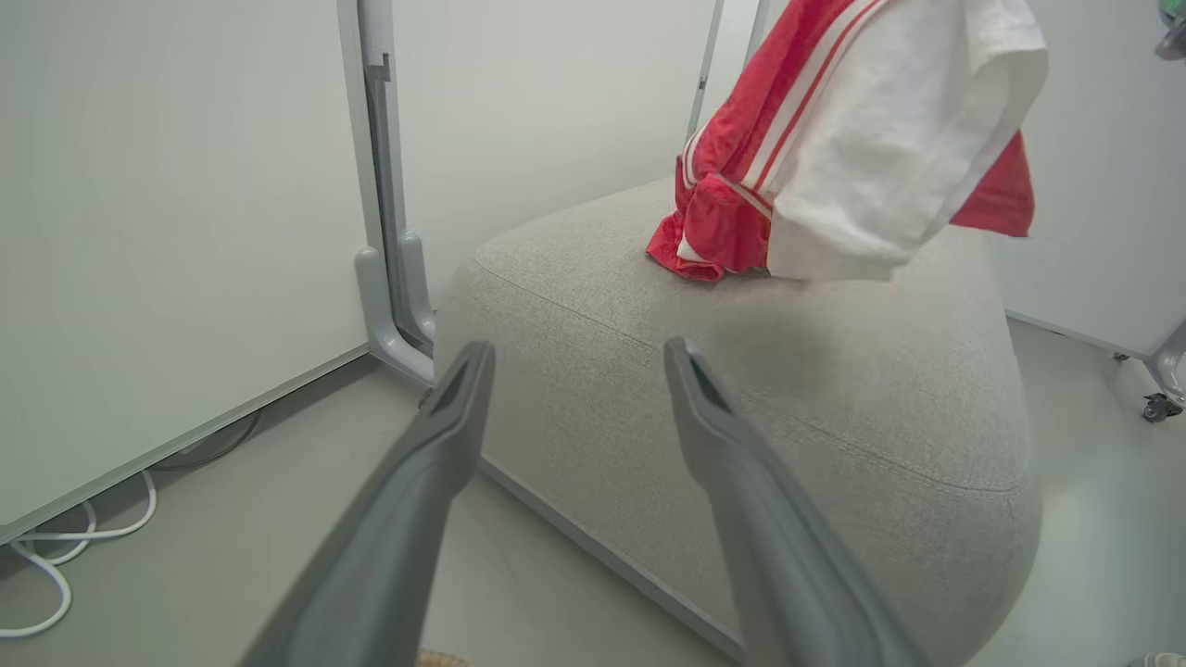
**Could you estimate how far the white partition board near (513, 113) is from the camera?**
0.819 meters

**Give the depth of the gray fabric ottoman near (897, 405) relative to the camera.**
0.314 meters

